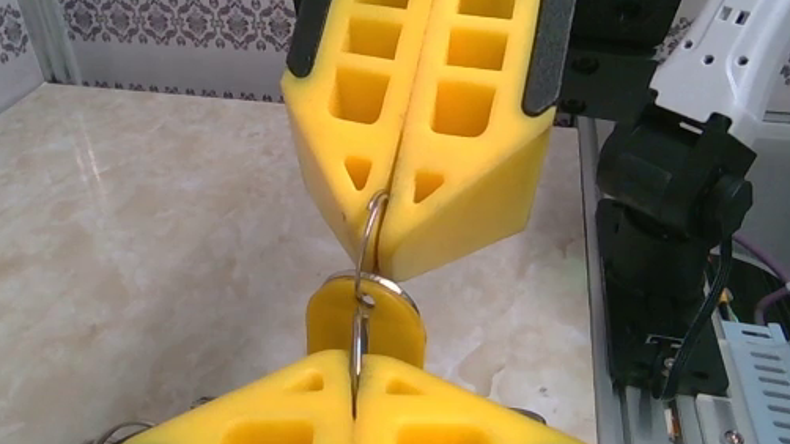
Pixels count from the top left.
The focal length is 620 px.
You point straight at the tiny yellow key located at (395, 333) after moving 0.7 centimeters to the right and 0.1 centimeters up.
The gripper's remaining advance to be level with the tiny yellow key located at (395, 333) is 1.1 centimeters.
